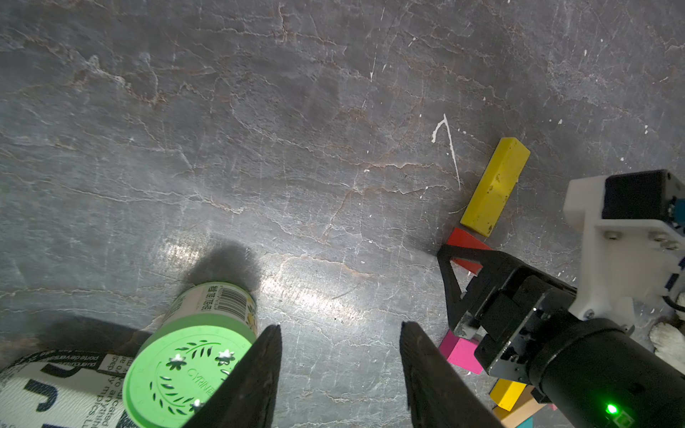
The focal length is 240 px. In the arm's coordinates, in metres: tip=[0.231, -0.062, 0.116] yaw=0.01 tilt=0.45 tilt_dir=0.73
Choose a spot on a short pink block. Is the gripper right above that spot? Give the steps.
Short pink block: pixel (457, 348)
Going straight down, the gripper lands at: (297, 250)
Error right in the picture ≈ 0.161 m
Error up in the picture ≈ -0.117 m
Picture right, in the arm's axes = (cos(yaw), sin(yaw)) = (cos(0.01), sin(0.01)) = (1.000, 0.010)
Picture up, in the arm's axes = (-sin(yaw), cos(yaw)) = (-0.010, 1.000)
Move = error right * picture right + error up * picture up = 0.161 * (1.000, 0.010) + (-0.117) * (-0.010, 1.000) = (0.162, -0.115) m
Target = tip + move = (0.231, -0.062) + (0.162, -0.115) = (0.393, -0.177) m
Length of the move = sqrt(0.162^2 + (-0.115)^2) = 0.199 m
Lined up (within 0.02 m)? 0.199 >= 0.02, so no
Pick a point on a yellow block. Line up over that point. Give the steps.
Yellow block: pixel (507, 162)
Going straight down, the gripper lands at: (297, 250)
Error right in the picture ≈ 0.196 m
Error up in the picture ≈ 0.063 m
Picture right, in the arm's axes = (cos(yaw), sin(yaw)) = (cos(0.01), sin(0.01)) = (1.000, 0.010)
Picture up, in the arm's axes = (-sin(yaw), cos(yaw)) = (-0.010, 1.000)
Move = error right * picture right + error up * picture up = 0.196 * (1.000, 0.010) + 0.063 * (-0.010, 1.000) = (0.195, 0.065) m
Target = tip + move = (0.231, -0.062) + (0.195, 0.065) = (0.426, 0.003) m
Length of the move = sqrt(0.195^2 + 0.065^2) = 0.206 m
Already lined up (within 0.02 m)? 0.206 >= 0.02, so no
